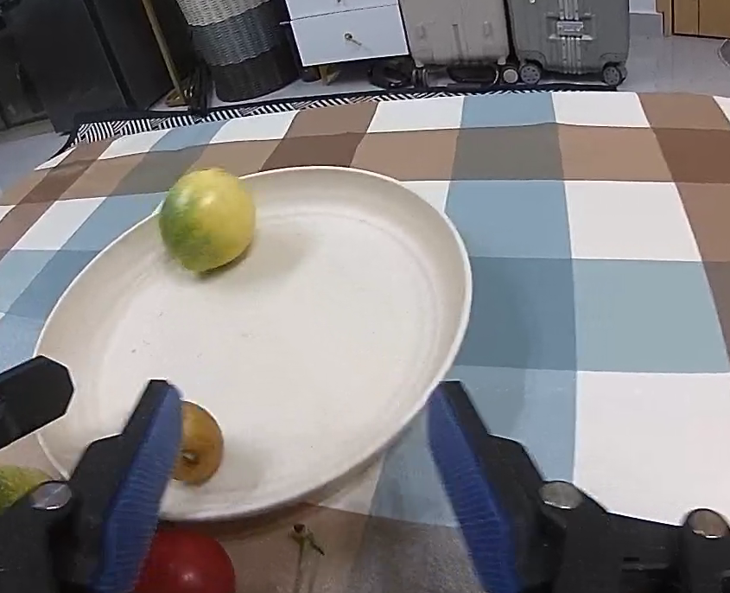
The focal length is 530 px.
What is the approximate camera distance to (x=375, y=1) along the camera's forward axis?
52.66 inches

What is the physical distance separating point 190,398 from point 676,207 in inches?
9.86

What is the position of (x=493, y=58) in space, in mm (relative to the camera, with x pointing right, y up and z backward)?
(380, 664, -1370)

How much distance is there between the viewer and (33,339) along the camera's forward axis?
26.2 centimetres

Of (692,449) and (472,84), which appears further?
(472,84)

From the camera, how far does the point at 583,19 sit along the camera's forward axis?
3.848 feet

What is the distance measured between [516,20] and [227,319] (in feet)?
4.449

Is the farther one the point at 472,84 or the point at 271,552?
the point at 472,84

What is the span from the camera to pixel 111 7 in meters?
1.527

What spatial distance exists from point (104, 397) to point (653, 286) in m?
0.247

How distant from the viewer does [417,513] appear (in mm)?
161

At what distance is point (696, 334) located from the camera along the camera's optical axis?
0.603ft

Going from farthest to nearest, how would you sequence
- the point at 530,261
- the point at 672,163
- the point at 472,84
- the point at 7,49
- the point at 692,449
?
the point at 7,49
the point at 472,84
the point at 672,163
the point at 530,261
the point at 692,449

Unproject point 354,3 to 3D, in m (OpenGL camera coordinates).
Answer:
(-0.013, 0.833, -1.357)

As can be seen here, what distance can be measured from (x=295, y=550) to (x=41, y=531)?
10.9cm

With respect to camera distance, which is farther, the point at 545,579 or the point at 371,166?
the point at 371,166

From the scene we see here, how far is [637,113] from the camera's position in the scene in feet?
1.007

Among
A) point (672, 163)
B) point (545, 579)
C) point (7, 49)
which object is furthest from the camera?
point (7, 49)

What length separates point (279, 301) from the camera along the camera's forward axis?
24.1cm

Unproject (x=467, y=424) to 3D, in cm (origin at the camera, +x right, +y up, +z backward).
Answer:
(2.0, -2.5, -10.1)

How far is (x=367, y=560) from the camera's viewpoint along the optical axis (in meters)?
0.152

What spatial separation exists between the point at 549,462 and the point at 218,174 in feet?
0.641

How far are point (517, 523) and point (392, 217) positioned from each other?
0.627 feet
